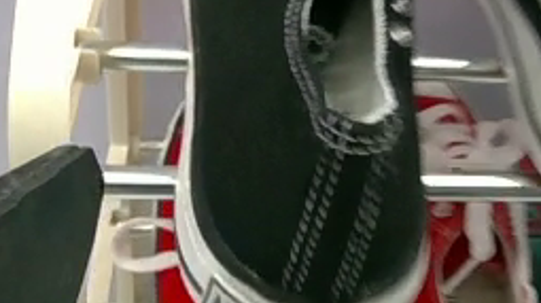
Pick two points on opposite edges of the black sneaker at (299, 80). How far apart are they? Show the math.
Real size ≈ 5.7 cm
Edge pixels: (187, 85), (410, 76)
Size in the image = √((410 − 187)² + (85 − 76)²) = 223 px
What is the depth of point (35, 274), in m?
0.121
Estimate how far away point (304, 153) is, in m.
0.191
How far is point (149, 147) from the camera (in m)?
0.447
